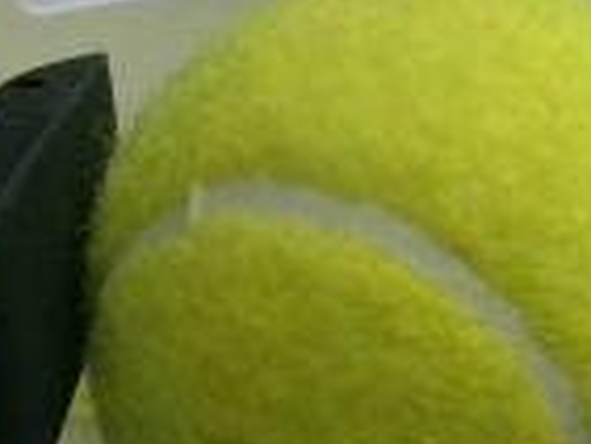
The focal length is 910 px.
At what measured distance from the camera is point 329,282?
0.070m

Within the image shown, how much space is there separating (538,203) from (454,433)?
19 mm

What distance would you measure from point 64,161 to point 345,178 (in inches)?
1.41

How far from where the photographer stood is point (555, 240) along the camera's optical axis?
0.221 ft

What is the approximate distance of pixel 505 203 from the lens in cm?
6.8

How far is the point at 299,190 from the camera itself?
73 millimetres

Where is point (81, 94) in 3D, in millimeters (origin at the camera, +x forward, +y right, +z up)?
(100, -23, 14)

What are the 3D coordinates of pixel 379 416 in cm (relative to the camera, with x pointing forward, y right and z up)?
(7.1, 0.7, -1.5)

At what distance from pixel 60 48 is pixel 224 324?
7.44 inches

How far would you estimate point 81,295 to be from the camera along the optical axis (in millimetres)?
96

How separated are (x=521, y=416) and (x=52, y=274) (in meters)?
0.047

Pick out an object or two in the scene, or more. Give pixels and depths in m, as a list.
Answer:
- yellow tennis ball (442, 312): 0.068 m

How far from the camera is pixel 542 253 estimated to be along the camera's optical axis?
67mm

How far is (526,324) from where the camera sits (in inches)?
2.66

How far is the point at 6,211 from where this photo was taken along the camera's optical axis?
3.14 inches
